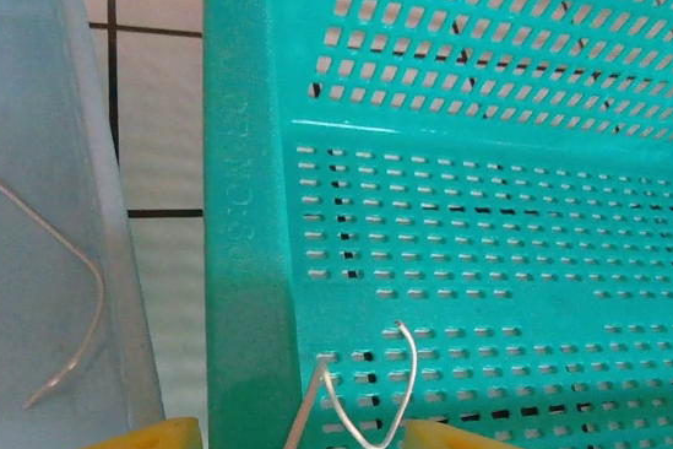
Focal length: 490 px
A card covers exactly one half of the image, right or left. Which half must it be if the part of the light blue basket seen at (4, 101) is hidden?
left
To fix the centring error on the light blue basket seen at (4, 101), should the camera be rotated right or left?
left
